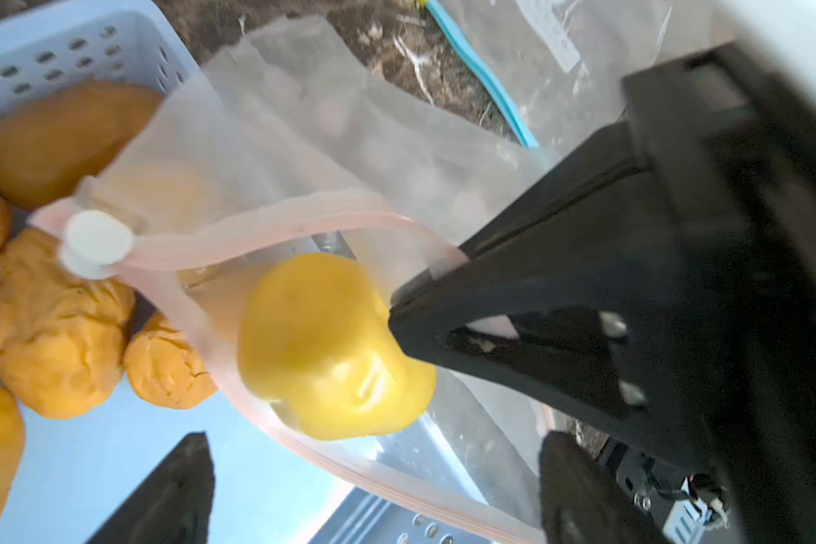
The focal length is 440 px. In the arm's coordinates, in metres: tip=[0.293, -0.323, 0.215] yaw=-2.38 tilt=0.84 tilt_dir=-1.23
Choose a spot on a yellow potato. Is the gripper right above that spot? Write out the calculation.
Yellow potato: at (330, 353)
Where the gripper would land: (307, 417)
Offset right in the picture: about 0.004 m
Offset up in the picture: about 0.019 m
Picture right, in the arm's axes = (cos(yaw), sin(yaw)) = (cos(-2.38), sin(-2.38)) = (-0.724, -0.690)
Picture up, in the arm's axes = (-sin(yaw), cos(yaw)) = (0.690, -0.724)
Move = offset right * picture right + offset up * picture up = 0.004 * (-0.724, -0.690) + 0.019 * (0.690, -0.724) = (0.010, -0.017) m
New position = tip + move = (0.293, -0.323) + (0.010, -0.017) = (0.303, -0.340) m
Length of the move = sqrt(0.010^2 + (-0.017)^2) = 0.01972 m
Lined up (within 0.02 m)? 0.01972 < 0.02, so yes
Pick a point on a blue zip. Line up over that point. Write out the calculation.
Blue zip: at (466, 37)
Where the gripper would land: (307, 417)
Offset right in the picture: about 0.178 m
Offset up in the picture: about 0.278 m
Picture right, in the arm's axes = (cos(yaw), sin(yaw)) = (cos(-2.38), sin(-2.38)) = (-0.724, -0.690)
Picture up, in the arm's axes = (-sin(yaw), cos(yaw)) = (0.690, -0.724)
Move = offset right * picture right + offset up * picture up = 0.178 * (-0.724, -0.690) + 0.278 * (0.690, -0.724) = (0.063, -0.324) m
New position = tip + move = (0.293, -0.323) + (0.063, -0.324) = (0.356, -0.647) m
Length of the move = sqrt(0.063^2 + (-0.324)^2) = 0.330 m
Lined up to begin with (within 0.02 m)? 0.330 >= 0.02, so no
